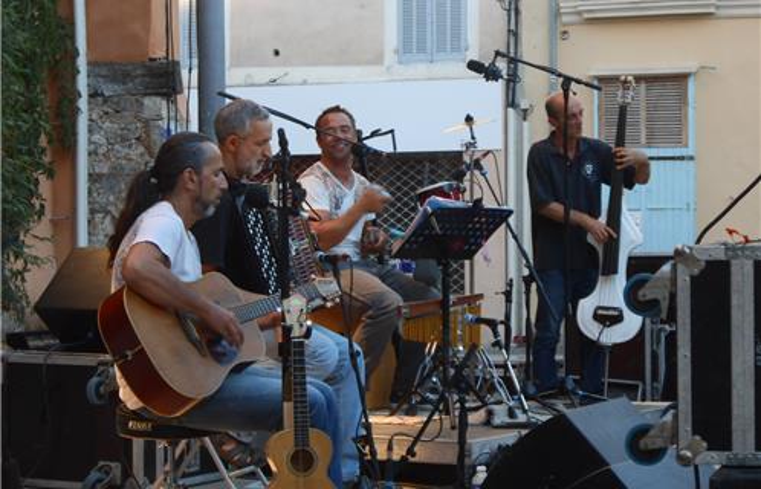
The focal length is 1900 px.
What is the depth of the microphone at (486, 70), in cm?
1030.4
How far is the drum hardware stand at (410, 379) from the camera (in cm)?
1004.8
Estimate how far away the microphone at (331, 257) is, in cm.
765.4
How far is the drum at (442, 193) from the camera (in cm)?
997.2
